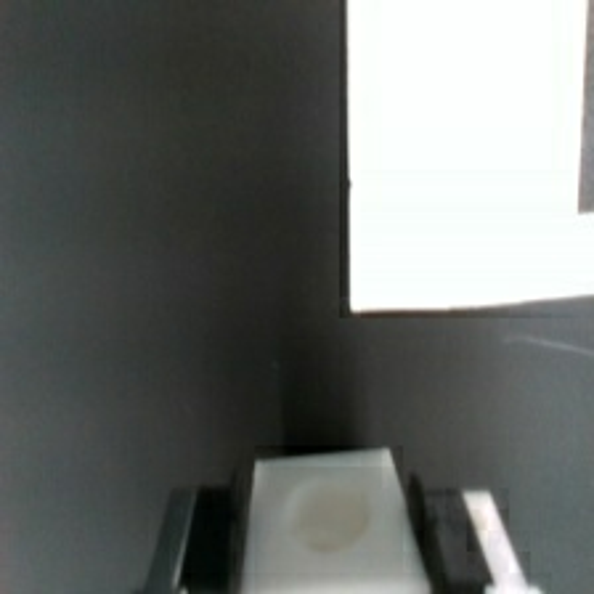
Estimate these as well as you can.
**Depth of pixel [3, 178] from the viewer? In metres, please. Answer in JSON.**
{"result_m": 0.094}

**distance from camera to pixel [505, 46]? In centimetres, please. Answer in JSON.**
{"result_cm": 9.1}

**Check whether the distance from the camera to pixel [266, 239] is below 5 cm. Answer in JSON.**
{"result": false}

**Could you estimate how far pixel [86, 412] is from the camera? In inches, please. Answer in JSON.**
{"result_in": 3.9}

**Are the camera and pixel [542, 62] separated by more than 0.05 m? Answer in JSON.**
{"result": true}

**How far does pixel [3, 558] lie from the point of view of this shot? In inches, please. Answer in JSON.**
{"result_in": 4.1}

